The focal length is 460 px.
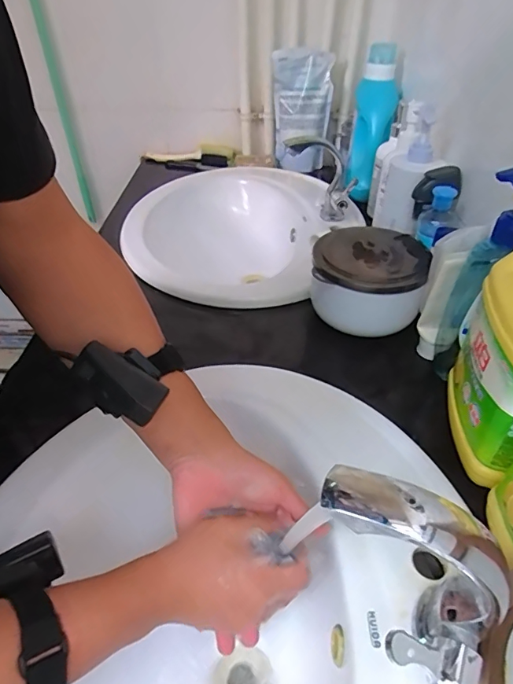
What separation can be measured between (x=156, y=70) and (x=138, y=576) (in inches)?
46.03

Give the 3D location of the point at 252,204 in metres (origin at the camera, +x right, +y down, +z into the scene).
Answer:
(-0.010, -0.314, 1.040)

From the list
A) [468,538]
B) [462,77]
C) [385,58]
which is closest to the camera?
[468,538]

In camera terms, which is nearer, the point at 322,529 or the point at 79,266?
the point at 79,266

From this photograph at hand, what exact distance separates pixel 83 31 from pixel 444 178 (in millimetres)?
960

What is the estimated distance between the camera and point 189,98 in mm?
1141

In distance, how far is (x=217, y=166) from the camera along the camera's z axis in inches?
45.15

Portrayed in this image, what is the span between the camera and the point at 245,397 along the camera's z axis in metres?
0.523

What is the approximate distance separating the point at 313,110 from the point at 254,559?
104.4 cm

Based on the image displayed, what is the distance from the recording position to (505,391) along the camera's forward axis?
372 mm

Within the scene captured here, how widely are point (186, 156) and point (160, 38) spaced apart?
265 millimetres

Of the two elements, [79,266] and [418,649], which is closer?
[418,649]

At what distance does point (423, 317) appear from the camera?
56.7 cm

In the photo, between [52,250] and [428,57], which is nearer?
[52,250]

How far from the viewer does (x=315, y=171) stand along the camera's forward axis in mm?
1149

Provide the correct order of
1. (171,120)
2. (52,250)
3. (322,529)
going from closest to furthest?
(52,250), (322,529), (171,120)

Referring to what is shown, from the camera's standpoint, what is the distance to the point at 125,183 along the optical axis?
1.217 m

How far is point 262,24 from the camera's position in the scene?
1.039 m

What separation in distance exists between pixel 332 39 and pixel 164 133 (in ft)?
1.512

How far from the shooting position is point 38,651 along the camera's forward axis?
0.271 m

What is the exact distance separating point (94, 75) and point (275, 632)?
1.240 meters

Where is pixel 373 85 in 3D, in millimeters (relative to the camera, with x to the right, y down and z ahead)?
(235, -517, 921)

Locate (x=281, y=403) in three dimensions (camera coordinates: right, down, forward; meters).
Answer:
(0.028, 0.070, 0.516)
